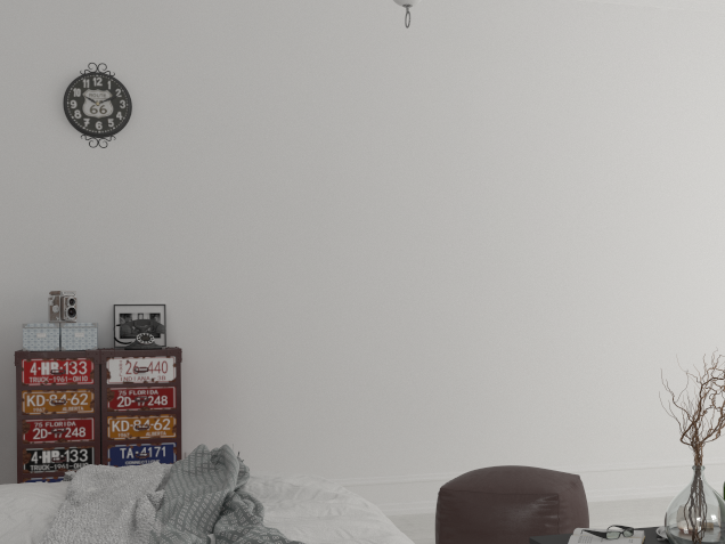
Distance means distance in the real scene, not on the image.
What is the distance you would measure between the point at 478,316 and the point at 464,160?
87 cm

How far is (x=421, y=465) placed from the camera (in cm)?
550

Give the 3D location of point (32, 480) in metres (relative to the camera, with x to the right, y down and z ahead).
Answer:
(-1.54, 0.97, 4.78)

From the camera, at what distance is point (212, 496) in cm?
263

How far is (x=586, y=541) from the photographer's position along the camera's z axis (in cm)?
316

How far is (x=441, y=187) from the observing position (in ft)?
18.4

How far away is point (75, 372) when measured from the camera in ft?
15.9

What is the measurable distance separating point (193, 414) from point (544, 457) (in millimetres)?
1980

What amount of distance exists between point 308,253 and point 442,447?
1298 mm

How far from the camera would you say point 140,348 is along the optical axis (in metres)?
4.96

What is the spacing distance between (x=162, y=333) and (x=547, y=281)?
2.16 m

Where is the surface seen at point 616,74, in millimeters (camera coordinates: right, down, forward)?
(1482, -1152, 5884)

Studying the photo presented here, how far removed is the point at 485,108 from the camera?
5.69 m

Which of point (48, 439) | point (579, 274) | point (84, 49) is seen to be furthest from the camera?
point (579, 274)

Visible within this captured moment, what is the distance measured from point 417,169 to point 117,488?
3043mm

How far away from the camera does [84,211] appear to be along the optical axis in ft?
17.0

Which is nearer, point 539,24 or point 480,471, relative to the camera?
point 480,471

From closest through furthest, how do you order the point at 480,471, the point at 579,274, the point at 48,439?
the point at 480,471
the point at 48,439
the point at 579,274

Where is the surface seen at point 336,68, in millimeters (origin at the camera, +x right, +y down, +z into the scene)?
(-134, -1086, 5501)

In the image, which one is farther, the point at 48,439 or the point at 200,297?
the point at 200,297

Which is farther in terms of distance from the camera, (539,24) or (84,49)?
(539,24)

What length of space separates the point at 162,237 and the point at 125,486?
2.41m

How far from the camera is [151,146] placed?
5.26 meters
